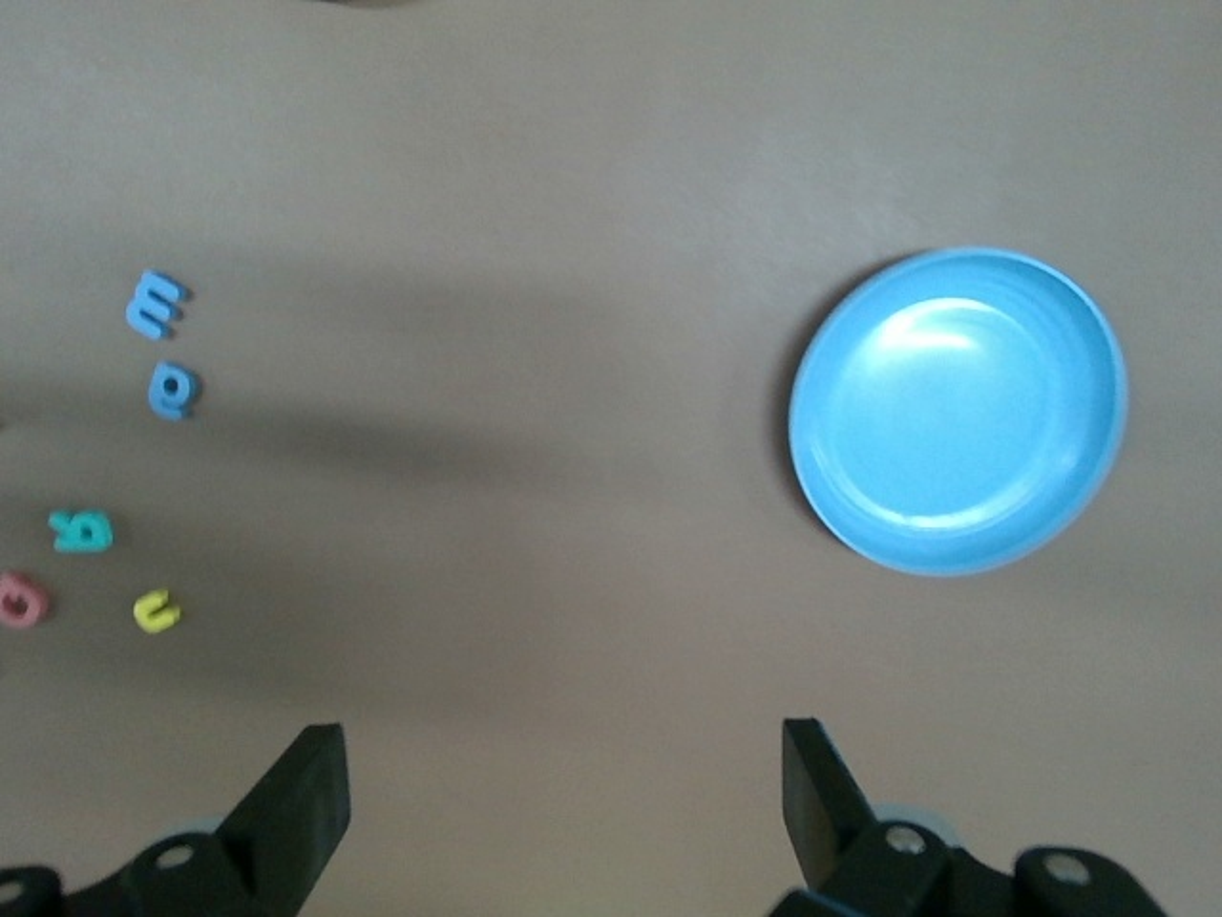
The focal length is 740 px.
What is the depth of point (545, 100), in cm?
41.5
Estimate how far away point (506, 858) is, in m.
0.549
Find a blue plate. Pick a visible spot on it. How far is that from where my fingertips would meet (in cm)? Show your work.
Where the fingertips would meet: at (566, 730), depth ≈ 16.4 cm
Blue plate: at (961, 390), depth ≈ 44.9 cm
Ahead = object depth - fingertip depth = 44.9 - 16.4 = 28.5 cm
Right of the fingertips ≈ 22.2 cm
Down from the fingertips ≈ -10.3 cm
Straight-line distance = sqrt(ahead^2 + right^2 + down^2) = sqrt(28.5^2 + 22.2^2 + (-10.3)^2) = 37.6 cm
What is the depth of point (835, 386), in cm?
44.7
